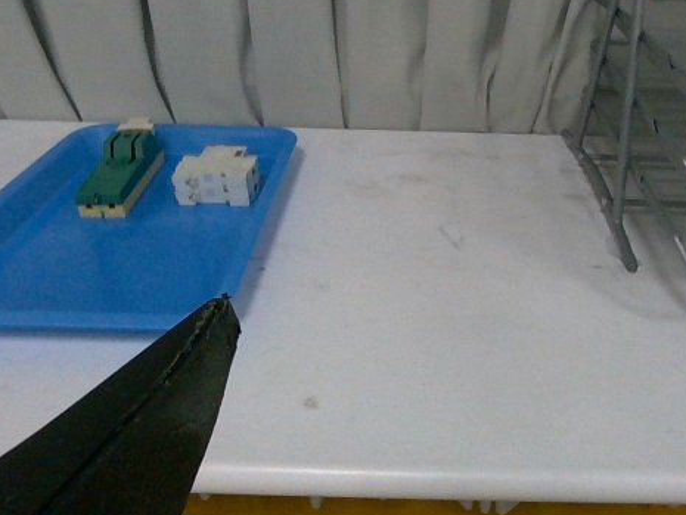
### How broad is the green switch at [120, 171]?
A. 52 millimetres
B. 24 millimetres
A. 52 millimetres

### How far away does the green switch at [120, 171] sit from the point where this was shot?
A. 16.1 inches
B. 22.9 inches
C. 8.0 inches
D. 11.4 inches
B. 22.9 inches

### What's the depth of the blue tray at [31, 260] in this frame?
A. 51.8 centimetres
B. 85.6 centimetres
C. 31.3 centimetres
A. 51.8 centimetres

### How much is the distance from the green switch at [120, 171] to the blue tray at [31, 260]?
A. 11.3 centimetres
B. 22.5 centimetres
A. 11.3 centimetres

